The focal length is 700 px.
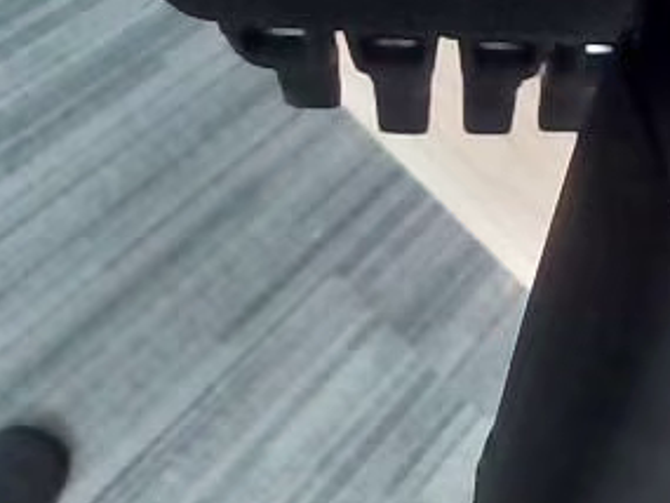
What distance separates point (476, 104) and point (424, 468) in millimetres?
514

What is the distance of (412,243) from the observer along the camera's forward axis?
2.128 feet

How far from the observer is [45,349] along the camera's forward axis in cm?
58.3

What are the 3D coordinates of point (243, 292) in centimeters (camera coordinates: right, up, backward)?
(-7.2, -3.4, -61.4)

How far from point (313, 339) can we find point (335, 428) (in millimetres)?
76

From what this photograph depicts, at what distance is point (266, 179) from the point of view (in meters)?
0.639

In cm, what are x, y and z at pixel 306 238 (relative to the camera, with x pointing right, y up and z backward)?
(-2.3, 1.1, -63.3)

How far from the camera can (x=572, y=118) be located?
0.425ft

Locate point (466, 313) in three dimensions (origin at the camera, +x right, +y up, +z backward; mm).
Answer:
(119, -59, -641)

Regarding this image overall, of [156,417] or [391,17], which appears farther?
[156,417]

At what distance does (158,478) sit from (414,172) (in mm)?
324

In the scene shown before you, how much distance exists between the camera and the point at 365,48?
12.1cm

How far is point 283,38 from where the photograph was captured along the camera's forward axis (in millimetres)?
115

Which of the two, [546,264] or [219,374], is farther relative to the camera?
[219,374]

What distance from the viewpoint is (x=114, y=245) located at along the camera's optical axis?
0.607 meters

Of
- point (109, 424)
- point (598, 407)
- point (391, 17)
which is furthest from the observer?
point (109, 424)

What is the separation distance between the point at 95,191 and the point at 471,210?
0.308 metres

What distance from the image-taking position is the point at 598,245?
0.048 m

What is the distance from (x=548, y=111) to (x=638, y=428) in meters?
0.096

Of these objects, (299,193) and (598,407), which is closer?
(598,407)

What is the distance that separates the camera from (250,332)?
607 millimetres

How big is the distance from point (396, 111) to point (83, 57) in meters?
0.535

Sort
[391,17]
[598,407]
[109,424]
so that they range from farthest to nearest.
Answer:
[109,424], [391,17], [598,407]
